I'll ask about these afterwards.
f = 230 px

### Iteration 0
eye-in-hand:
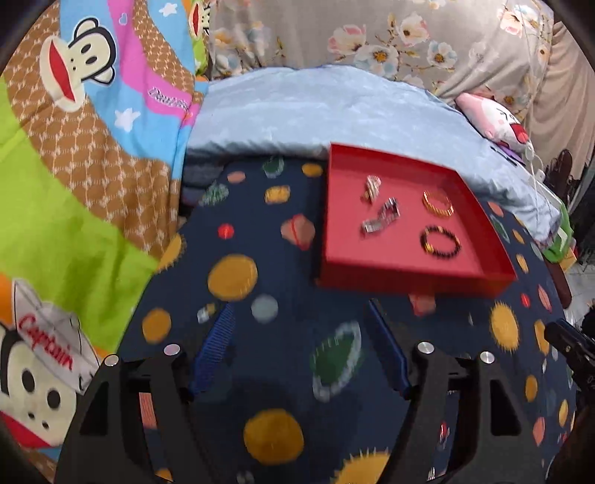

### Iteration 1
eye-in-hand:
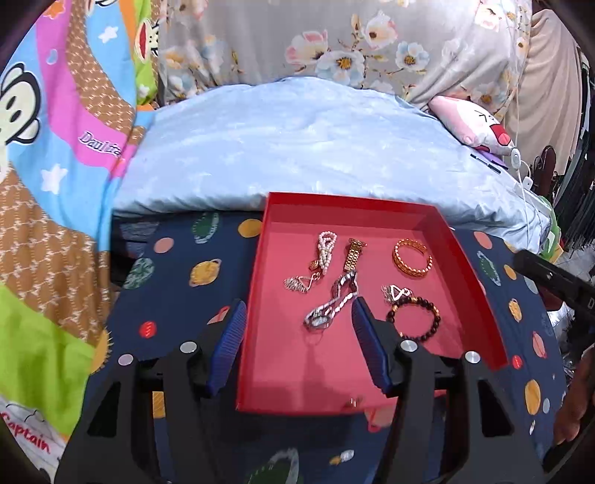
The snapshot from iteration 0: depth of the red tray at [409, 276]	19 centimeters.
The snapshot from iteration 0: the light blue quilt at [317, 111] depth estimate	47 centimeters.

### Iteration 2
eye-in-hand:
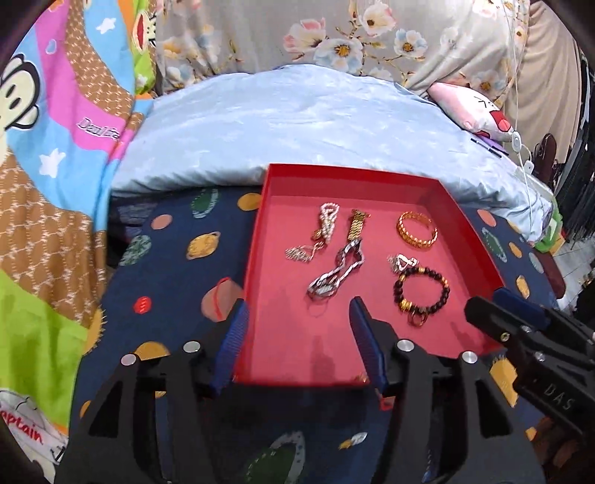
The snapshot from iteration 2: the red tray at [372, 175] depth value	28 centimeters.
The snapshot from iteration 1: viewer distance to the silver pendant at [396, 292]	24 centimeters.
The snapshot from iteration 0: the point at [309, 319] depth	20 centimeters.
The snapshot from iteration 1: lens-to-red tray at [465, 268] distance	22 centimeters.
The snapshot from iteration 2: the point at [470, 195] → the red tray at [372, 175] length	24 centimeters.
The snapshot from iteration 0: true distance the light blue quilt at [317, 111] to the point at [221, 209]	35 centimeters.
